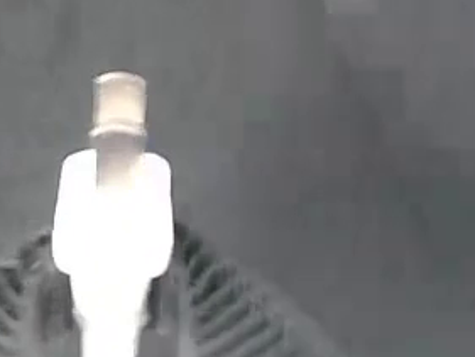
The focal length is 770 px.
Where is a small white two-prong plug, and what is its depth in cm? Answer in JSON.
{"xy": [114, 219], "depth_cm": 11.1}
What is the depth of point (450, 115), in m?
0.181
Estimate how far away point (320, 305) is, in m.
0.182
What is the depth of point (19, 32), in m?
0.179
